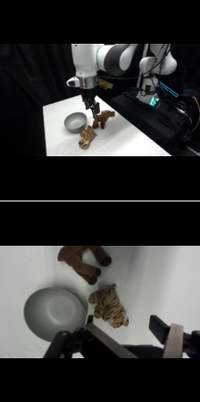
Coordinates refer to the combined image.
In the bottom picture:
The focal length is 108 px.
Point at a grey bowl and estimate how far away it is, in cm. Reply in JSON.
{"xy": [53, 311], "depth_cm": 36.8}
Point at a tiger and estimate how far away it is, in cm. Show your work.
Location: (108, 306)
Opposite edges: (100, 289), (114, 327)
Size in pixels = √((114 - 100)² + (327 - 289)²) = 40 px
Real size ≈ 12.5 cm
Depth = focal length · real size / size in pixels = 108 · 12.5 / 40 = 33.8 cm
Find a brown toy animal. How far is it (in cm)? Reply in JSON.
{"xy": [77, 262], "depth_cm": 28.4}
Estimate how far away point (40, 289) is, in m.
0.290
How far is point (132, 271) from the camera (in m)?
0.330
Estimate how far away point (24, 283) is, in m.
0.341
